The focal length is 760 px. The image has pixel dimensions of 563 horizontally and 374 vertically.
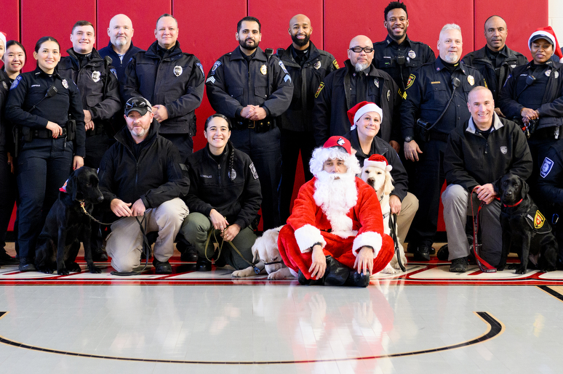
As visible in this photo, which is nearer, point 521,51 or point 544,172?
point 544,172

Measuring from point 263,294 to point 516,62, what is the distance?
3.10 metres

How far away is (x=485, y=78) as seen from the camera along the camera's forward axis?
239 inches

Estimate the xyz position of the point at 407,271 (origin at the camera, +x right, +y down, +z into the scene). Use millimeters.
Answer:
(858, 574, 5199)

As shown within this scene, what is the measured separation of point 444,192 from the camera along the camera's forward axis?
544cm

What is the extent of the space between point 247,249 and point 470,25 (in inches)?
125

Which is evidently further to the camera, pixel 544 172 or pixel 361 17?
pixel 361 17

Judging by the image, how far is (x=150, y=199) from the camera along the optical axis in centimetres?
506

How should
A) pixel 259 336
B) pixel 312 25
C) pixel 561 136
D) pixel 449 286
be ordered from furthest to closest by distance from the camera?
pixel 312 25 > pixel 561 136 > pixel 449 286 > pixel 259 336

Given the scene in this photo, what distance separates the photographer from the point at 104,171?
5.18 metres

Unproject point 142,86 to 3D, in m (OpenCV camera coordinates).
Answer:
(-1.08, -0.78, 5.82)

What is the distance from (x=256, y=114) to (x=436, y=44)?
6.94 feet

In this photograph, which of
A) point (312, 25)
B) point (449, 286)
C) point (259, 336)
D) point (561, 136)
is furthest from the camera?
point (312, 25)

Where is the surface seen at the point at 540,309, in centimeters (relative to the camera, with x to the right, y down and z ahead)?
(135, 64, 401)

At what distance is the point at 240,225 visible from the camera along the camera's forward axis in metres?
5.19

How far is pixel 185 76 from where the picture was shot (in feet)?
19.0

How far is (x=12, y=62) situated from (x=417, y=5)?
3545 millimetres

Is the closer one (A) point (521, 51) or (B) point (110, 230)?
(B) point (110, 230)

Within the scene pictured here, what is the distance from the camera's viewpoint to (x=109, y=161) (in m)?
5.21

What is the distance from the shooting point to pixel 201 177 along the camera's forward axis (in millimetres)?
5294

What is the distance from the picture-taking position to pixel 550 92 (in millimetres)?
5637

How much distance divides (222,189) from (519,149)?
211 centimetres

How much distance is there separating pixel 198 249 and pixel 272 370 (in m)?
2.31
